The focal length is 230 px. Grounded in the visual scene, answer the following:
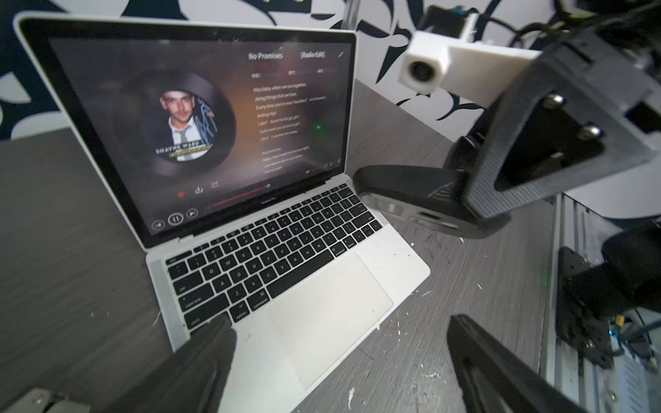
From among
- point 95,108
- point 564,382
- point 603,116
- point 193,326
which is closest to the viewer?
point 603,116

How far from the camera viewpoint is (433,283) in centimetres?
34.4

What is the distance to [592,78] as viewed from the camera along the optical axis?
0.109 meters

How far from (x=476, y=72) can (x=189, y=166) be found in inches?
10.95

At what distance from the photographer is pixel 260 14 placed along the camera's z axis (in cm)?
50.7

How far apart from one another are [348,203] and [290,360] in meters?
0.227

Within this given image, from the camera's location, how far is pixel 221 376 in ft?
0.301

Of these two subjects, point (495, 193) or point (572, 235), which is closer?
point (495, 193)

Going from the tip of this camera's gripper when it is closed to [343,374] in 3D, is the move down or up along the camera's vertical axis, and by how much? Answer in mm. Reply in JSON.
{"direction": "down", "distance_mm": 125}

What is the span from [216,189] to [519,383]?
0.303m

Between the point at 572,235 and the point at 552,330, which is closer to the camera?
the point at 552,330

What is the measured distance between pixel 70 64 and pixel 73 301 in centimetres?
20.5

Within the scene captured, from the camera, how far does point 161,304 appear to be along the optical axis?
23.9 cm

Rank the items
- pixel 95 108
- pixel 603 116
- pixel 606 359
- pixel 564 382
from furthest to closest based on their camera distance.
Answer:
1. pixel 606 359
2. pixel 564 382
3. pixel 95 108
4. pixel 603 116

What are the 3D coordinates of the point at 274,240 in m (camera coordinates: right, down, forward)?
(-0.085, 0.054, 0.318)

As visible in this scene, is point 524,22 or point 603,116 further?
point 524,22

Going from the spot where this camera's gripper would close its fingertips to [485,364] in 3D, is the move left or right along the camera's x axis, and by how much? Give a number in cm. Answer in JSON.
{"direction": "right", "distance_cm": 4.8}

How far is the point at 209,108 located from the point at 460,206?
0.820 feet

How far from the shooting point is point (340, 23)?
699mm

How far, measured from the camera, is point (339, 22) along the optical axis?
69.2 centimetres

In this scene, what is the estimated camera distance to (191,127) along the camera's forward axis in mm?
238

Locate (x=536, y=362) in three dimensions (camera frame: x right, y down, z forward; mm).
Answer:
(267, 206, 309)

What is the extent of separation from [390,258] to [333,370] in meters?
0.157

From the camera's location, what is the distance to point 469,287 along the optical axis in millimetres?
355

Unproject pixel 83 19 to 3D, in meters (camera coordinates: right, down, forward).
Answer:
(-0.182, -0.120, 0.166)

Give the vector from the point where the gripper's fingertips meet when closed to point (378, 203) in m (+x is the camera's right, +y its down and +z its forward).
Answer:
(0.027, -0.047, 0.053)

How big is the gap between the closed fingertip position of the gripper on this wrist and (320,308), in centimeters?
19.8
